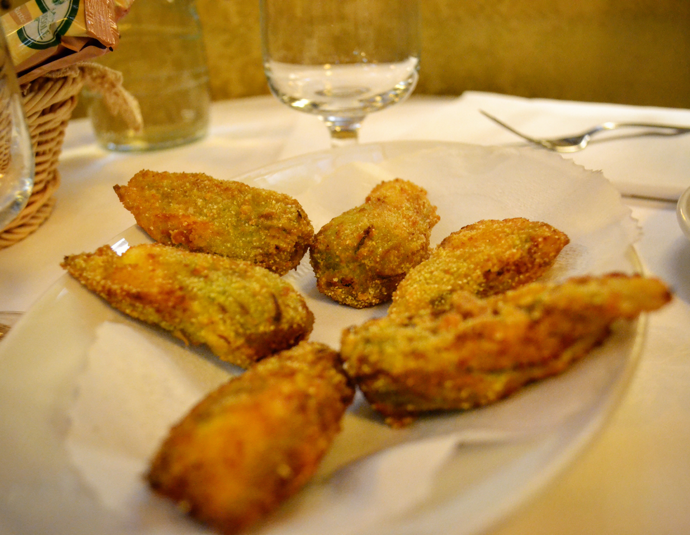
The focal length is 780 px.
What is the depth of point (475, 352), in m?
0.241
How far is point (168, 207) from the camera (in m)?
0.336
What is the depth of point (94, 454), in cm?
23.8
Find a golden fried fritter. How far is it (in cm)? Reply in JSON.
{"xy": [487, 342], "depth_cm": 24.1}
